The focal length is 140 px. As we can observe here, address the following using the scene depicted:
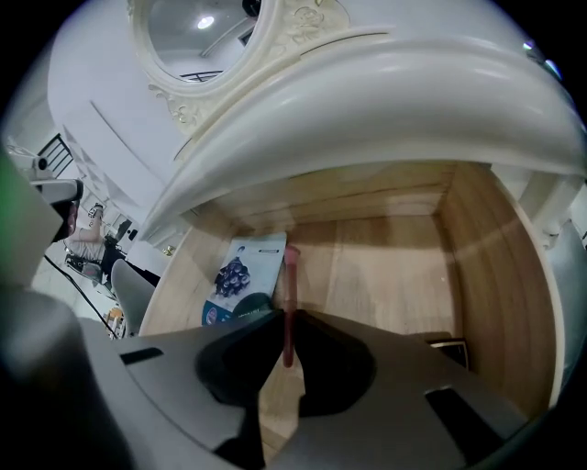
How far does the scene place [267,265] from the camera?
17.0 cm

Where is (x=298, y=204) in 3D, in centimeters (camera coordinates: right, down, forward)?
(1.0, -4.6, 16.0)

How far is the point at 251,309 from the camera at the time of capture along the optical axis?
0.130 metres

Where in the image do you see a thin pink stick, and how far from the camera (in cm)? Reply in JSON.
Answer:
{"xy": [289, 276], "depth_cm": 13.6}

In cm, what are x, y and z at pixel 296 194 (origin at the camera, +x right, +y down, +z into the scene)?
(0.7, -5.4, 14.8)

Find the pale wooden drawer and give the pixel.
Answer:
(478,267)

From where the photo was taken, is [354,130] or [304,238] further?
[304,238]

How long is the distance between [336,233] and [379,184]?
0.069 metres

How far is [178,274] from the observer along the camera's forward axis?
0.502ft

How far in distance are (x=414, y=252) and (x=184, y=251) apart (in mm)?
266

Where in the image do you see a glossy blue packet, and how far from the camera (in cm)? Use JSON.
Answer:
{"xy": [241, 280], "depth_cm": 17.5}

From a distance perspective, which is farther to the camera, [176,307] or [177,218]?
[177,218]

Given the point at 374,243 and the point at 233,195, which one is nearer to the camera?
the point at 374,243

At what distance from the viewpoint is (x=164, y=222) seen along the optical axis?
18.1 centimetres

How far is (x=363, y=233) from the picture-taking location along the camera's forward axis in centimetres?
13.8

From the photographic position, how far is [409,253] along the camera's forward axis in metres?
0.105

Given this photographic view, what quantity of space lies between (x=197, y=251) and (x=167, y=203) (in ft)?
0.292

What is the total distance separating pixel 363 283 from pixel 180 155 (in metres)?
0.627

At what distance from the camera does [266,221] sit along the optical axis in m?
0.207

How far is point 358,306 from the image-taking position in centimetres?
10.4
